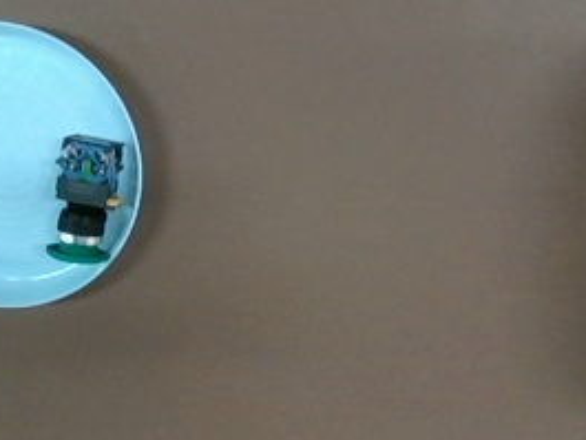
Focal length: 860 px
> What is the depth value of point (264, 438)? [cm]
Roughly 60.0 centimeters
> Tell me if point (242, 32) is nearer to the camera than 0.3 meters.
No
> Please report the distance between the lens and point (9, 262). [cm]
Roughly 58.2 centimeters
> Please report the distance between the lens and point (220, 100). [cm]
Roughly 55.0 centimeters
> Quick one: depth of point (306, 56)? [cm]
Roughly 54.0 centimeters
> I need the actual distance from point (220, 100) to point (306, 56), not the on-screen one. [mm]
Roughly 62 millimeters
